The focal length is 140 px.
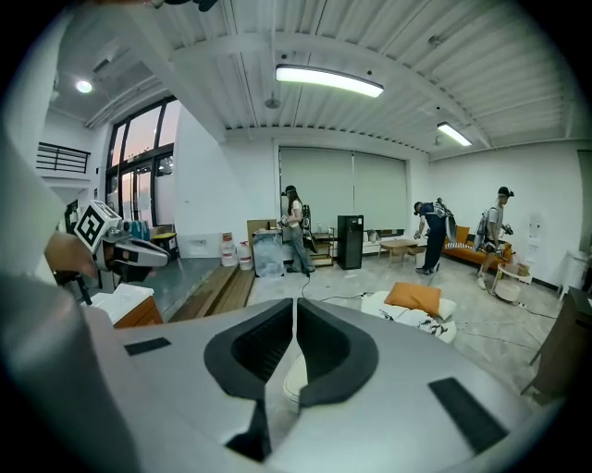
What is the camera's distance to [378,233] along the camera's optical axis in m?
3.43

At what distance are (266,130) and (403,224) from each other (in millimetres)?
4111

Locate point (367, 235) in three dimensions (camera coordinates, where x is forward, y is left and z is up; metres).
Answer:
(3.159, -1.643, 0.009)

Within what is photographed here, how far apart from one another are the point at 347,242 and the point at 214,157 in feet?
10.45

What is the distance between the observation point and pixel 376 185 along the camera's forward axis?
3129mm

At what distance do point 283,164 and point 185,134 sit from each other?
2436 millimetres

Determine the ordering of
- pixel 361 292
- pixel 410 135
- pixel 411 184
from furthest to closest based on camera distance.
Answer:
pixel 411 184 → pixel 410 135 → pixel 361 292

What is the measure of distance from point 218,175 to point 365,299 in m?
3.27

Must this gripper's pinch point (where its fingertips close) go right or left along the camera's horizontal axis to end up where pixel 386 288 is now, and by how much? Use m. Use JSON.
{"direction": "right", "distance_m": 1.316}

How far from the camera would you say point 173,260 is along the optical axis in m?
2.42

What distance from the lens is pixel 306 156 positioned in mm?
2846

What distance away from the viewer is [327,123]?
7.659 ft

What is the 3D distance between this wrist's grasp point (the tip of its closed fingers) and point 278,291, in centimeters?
205.8

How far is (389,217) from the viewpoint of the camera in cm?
328.6

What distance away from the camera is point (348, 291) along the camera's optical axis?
1.89 meters

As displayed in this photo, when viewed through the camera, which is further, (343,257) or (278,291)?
(343,257)

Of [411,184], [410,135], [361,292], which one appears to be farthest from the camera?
[411,184]

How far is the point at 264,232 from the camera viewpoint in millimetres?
2398

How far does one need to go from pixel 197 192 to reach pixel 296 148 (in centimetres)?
233.3

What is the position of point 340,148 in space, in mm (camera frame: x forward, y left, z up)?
(2794, -945, 1953)

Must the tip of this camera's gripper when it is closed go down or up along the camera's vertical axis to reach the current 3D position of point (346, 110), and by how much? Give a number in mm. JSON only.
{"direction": "up", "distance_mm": 2205}

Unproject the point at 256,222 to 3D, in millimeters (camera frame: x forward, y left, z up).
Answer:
(2758, 838, 267)

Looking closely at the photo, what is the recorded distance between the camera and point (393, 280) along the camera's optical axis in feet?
6.67

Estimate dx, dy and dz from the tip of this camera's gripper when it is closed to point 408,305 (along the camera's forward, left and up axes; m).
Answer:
(0.944, -1.041, -0.606)

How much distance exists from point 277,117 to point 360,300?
10.793ft

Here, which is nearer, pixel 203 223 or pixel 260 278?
pixel 260 278

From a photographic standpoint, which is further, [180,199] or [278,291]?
[180,199]
